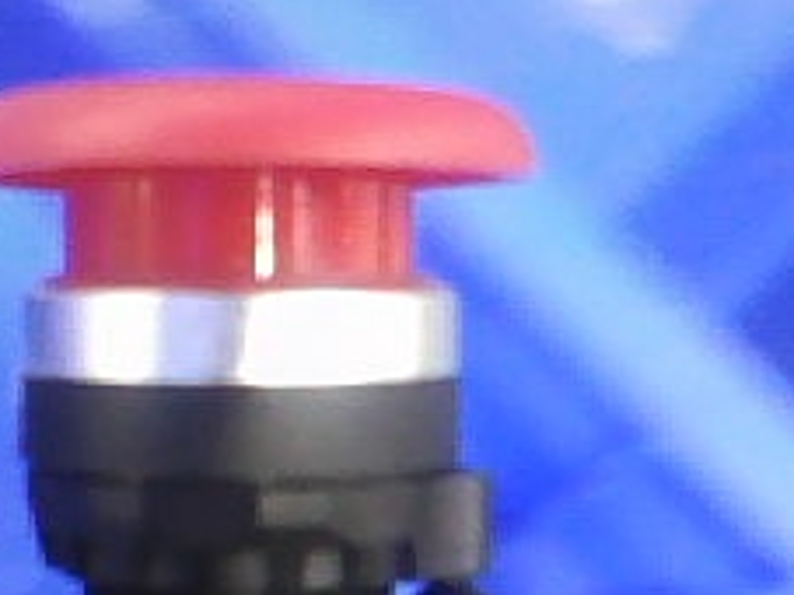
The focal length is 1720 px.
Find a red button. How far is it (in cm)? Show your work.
Pixel: (208, 183)
Edge pixels: (239, 78), (239, 288)
Apparent size = 288 - 78 = 210 px
Real size ≈ 1.2 cm
Depth = focal length · real size / apparent size = 1720 · 1.2 / 210 = 9.8 cm
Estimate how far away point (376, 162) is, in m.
0.10
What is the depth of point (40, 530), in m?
0.10
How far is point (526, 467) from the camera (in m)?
0.26
